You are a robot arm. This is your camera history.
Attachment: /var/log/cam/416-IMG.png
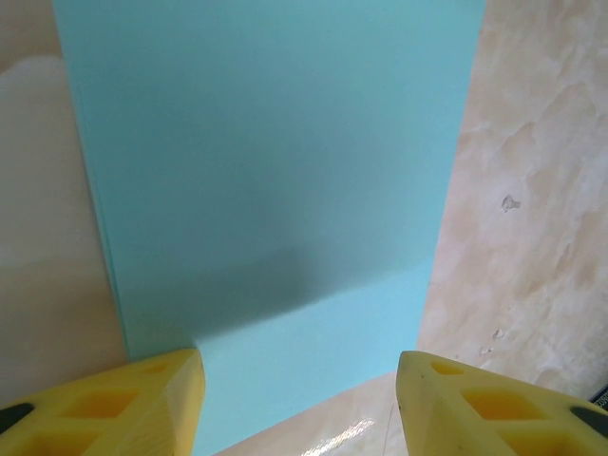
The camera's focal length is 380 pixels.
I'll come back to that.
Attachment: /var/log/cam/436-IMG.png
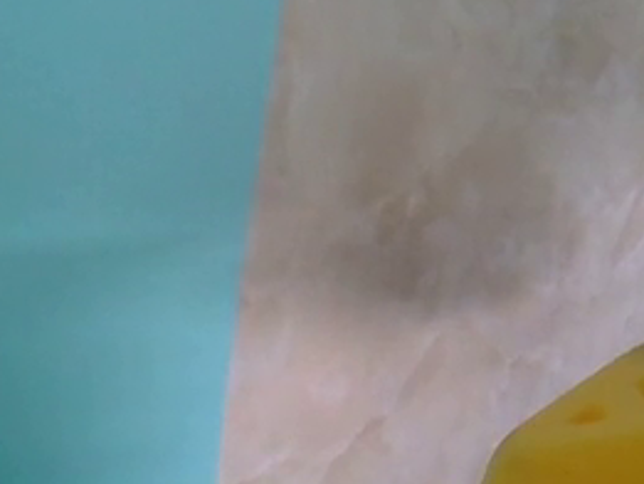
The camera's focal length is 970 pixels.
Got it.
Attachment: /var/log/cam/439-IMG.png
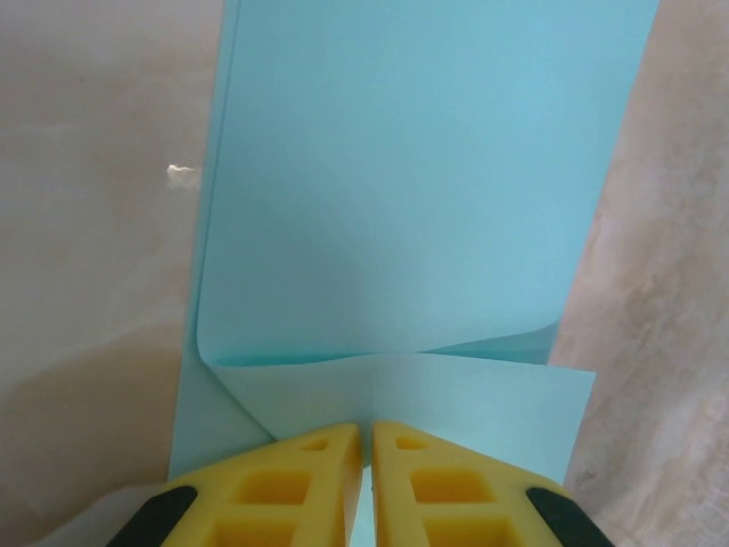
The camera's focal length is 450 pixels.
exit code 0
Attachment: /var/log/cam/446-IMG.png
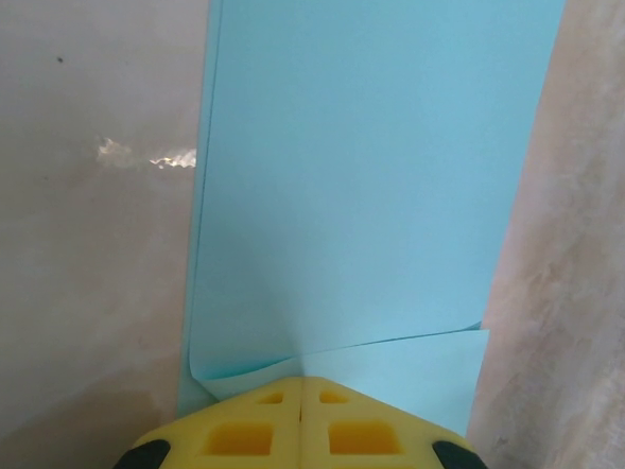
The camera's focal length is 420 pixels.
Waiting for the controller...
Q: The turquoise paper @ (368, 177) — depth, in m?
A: 0.091
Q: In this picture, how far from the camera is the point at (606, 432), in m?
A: 0.264
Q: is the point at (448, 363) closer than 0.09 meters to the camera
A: No.
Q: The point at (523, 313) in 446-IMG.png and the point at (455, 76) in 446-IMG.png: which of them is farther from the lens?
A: point at (523, 313) in 446-IMG.png
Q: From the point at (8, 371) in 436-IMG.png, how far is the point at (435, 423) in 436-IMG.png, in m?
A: 0.107
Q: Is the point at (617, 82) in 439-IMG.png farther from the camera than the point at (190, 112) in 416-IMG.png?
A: Yes.
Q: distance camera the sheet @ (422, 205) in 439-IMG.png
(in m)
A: 0.086
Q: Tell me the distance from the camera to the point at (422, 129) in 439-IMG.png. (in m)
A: 0.082
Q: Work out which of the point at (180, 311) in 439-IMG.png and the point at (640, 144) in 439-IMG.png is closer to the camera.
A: point at (180, 311) in 439-IMG.png
